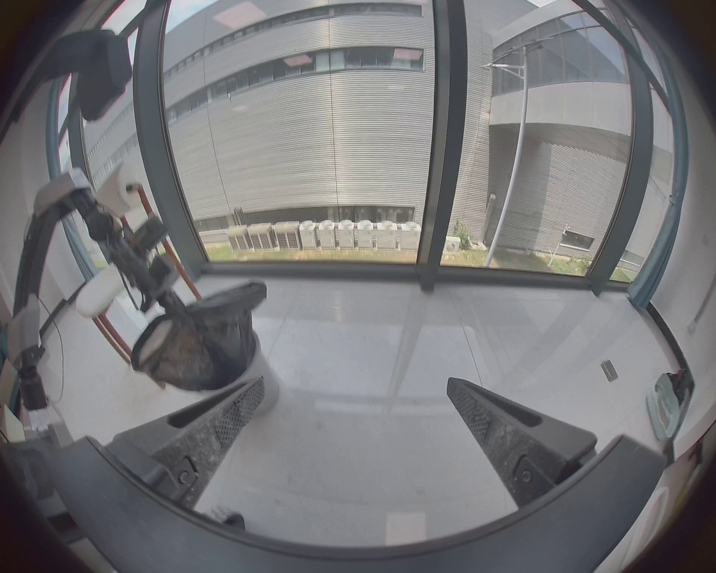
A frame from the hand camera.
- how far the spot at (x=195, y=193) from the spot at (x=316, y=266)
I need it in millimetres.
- 876 mm
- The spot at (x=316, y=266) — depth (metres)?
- 1.052 m
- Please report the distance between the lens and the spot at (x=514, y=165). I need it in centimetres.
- 67.0 cm
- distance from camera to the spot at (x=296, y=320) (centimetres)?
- 82.4 cm
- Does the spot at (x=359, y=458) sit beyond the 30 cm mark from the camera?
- yes
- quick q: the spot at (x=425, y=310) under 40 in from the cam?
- yes
